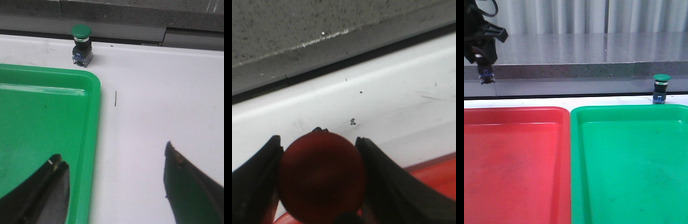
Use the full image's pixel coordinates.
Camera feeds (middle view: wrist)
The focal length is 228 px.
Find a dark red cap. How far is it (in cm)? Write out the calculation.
Pixel: (322, 175)
Edge pixels: (278, 176), (365, 176)
Size in pixels = 365 - 278 = 87 px
Physical size ≈ 3.7 cm
Distance from the camera = focal length * physical size / size in pixels = 228 * 3.7 / 87 = 9.7 cm
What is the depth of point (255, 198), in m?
0.073
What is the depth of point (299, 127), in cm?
25.9
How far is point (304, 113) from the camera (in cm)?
26.2
